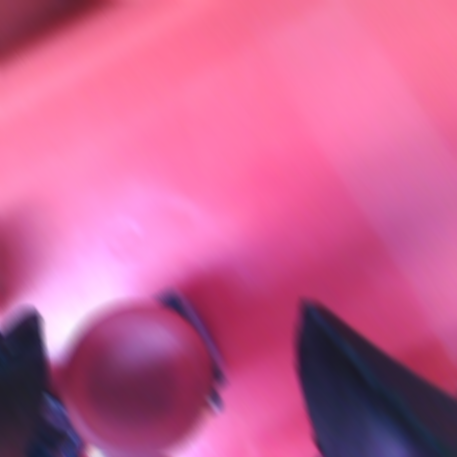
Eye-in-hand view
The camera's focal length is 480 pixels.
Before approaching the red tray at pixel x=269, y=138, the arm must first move 4 centimeters to the right and 3 centimeters up.
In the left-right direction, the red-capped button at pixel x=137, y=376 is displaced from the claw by 1 centimeter to the left.
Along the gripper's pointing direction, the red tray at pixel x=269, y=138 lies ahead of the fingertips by 10 centimeters.
